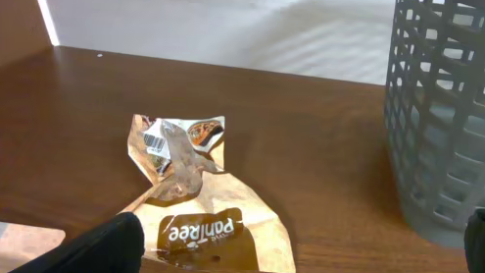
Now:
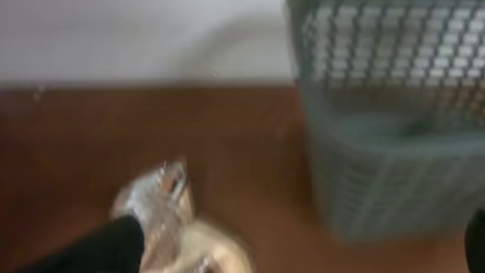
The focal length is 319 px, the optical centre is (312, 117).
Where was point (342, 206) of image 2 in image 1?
[461, 134]
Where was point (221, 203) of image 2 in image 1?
[264, 173]
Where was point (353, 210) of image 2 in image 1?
[479, 142]
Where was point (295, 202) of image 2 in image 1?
[361, 189]
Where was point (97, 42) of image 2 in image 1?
[166, 11]
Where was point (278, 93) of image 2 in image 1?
[344, 91]
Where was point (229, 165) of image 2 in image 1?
[280, 139]
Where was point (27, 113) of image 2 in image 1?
[79, 68]
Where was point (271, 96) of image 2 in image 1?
[336, 92]
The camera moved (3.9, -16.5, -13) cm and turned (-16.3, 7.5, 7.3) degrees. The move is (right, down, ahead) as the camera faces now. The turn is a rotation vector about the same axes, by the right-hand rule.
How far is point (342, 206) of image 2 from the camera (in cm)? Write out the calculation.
Same point in image 1: (461, 134)
Lens distortion: small
Without the rotation = (461, 134) rotated by (16.3, -7.5, -7.3) degrees = (412, 27)
Shift in y = 27 - 206 = -179 px
Pixels from centre = 27 - 117 = -90 px
Depth = (focal length × move down - pixels from centre × move ahead) / shift = (319 × (-16.5) - (-90) × (-13)) / (-179) = (-5263.5 - 1170) / (-179) = -6433.5 / (-179) = 35.9 cm
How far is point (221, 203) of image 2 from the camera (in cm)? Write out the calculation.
Same point in image 1: (264, 173)
Lens distortion: small
Without the rotation = (264, 173) rotated by (16.3, -7.5, -7.3) degrees = (223, 90)
Shift in y = 90 - 203 = -113 px
Pixels from centre = 90 - 117 = -27 px
Depth = (focal length × move down - pixels from centre × move ahead) / shift = (319 × (-16.5) - (-27) × (-13)) / (-113) = (-5263.5 - 351) / (-113) = -5614.5 / (-113) = 49.7 cm
